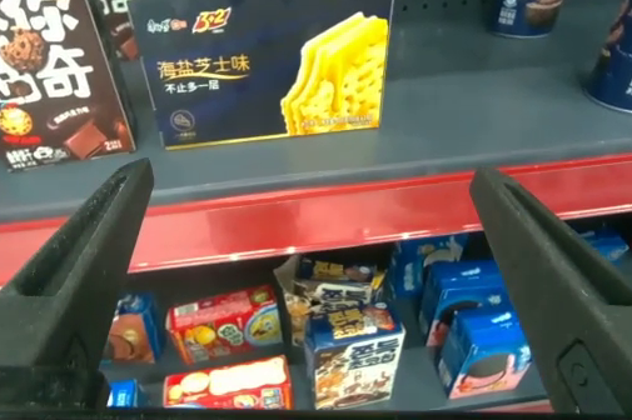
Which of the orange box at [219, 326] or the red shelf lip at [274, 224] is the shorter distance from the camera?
Looks like the red shelf lip.

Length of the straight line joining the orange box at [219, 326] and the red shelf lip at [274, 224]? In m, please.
Best guess: 0.334 m.

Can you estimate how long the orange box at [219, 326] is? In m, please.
I'd say 0.144 m.

